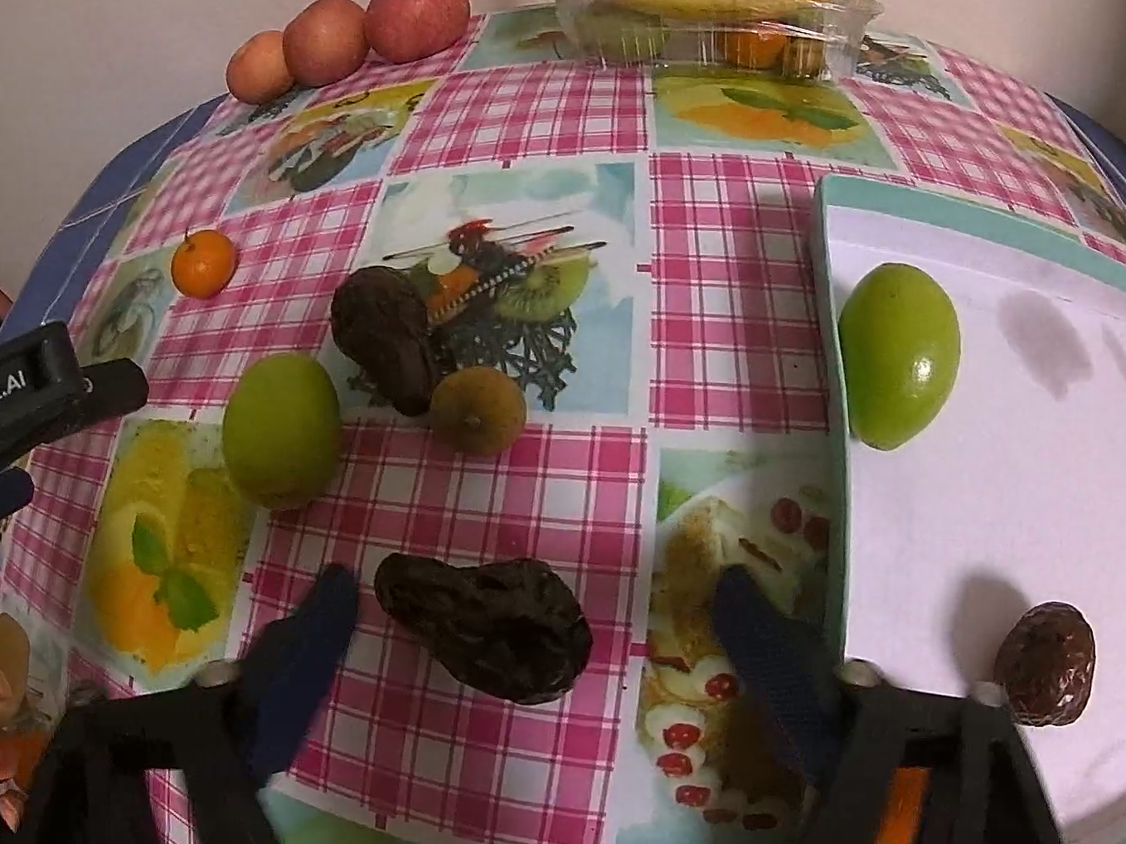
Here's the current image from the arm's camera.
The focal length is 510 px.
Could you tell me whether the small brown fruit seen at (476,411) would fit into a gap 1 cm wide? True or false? false
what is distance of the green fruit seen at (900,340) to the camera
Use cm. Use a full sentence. In this image, the depth of the green fruit seen at (900,340) is roughly 10 cm.
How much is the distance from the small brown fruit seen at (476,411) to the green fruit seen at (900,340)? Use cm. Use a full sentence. Measured in 3D, the distance from the small brown fruit seen at (476,411) to the green fruit seen at (900,340) is 11 cm.
